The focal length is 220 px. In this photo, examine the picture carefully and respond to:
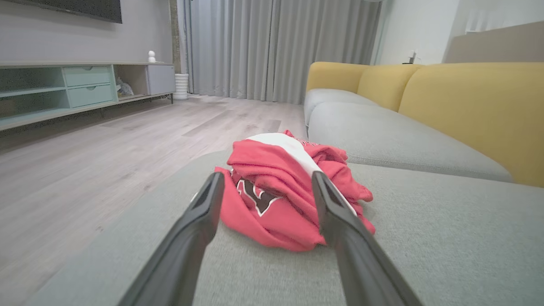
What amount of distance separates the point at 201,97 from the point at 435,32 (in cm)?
306.1

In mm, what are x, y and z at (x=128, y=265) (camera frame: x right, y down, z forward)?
(-150, 118, 217)

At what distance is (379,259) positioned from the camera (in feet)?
0.218

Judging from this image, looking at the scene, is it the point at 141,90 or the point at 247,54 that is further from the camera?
the point at 247,54

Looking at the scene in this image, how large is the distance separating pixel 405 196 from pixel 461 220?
7.8 centimetres

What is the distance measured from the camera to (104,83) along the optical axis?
1.823m

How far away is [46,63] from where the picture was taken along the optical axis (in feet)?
4.435

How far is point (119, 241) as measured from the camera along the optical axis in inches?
9.81

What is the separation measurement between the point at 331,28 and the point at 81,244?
3805 millimetres

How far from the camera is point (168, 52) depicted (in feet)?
10.500

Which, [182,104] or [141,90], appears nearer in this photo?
[141,90]

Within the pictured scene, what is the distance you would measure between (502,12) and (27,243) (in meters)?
2.796

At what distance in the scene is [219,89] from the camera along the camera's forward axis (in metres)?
3.851

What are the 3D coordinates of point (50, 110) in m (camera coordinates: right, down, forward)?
(-1.587, -0.308, 1.489)

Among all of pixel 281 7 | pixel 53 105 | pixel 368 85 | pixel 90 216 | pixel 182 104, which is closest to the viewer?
pixel 90 216

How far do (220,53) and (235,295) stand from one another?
3.978 meters

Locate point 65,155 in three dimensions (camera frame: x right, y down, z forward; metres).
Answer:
(-1.245, 0.013, 1.256)

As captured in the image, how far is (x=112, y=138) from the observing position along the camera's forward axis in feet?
5.149

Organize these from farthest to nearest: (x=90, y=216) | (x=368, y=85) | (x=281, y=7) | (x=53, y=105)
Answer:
(x=281, y=7) > (x=368, y=85) > (x=53, y=105) > (x=90, y=216)

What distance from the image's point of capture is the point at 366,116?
1.088 meters

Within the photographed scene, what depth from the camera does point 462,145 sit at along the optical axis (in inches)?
32.17

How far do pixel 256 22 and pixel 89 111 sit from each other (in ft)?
8.636

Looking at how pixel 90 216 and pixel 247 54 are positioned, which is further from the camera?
pixel 247 54
